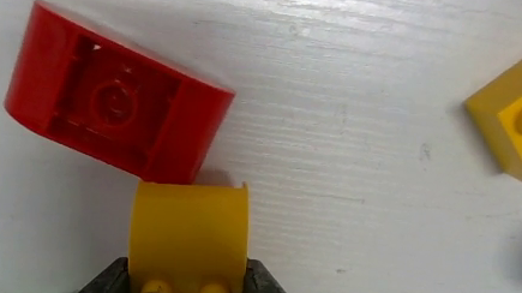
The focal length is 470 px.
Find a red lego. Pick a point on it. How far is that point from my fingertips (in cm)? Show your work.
Where the fingertips would meet: pixel (188, 270), depth ≈ 14.9 cm
Red lego: pixel (88, 89), depth ≈ 12.8 cm
Ahead = object depth - fingertip depth = 12.8 - 14.9 = -2.1 cm
Right of the fingertips ≈ -2.7 cm
Down from the fingertips ≈ -5.2 cm
Straight-line distance = √(ahead² + right² + down²) = √((-2.1)² + (-2.7)² + (-5.2)²) = 6.2 cm
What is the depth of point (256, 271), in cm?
12.9
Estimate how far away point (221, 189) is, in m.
0.134
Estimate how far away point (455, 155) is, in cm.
16.0
